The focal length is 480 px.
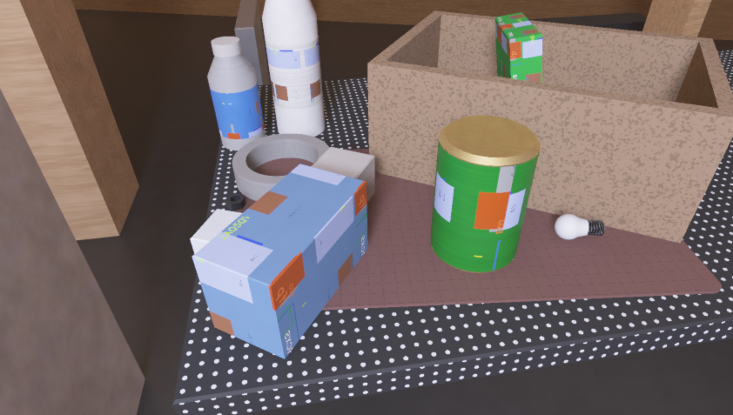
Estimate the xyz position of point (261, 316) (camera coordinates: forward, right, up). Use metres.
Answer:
(0.311, -0.068, -0.071)

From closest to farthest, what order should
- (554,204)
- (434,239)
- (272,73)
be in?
(434,239), (554,204), (272,73)

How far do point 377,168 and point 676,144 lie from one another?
0.272 metres

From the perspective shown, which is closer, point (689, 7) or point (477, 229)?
point (477, 229)

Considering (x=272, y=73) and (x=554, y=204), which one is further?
(x=272, y=73)

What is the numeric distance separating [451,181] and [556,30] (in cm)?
30.0

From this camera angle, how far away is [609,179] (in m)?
0.414

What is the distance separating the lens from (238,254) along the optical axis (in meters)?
0.309

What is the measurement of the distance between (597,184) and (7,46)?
1346mm

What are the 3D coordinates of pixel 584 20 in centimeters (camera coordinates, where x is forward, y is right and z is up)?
(217.6, 99.4, 85.4)

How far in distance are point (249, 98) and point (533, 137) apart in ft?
1.065

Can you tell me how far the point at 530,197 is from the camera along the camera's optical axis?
0.457m

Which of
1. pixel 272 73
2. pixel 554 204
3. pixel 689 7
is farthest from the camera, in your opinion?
pixel 689 7

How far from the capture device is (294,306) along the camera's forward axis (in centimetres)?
32.1

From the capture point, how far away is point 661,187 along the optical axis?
0.399 meters

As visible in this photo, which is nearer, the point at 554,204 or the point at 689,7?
the point at 554,204

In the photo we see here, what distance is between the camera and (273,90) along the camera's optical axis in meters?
0.564

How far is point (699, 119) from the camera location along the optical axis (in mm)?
359

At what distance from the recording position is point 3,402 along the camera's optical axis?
0.620 m

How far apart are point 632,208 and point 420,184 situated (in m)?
0.197

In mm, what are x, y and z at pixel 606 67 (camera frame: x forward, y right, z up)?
(537, 270, 158)

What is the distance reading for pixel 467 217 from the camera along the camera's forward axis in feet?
1.174

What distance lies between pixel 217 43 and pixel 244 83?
0.162ft
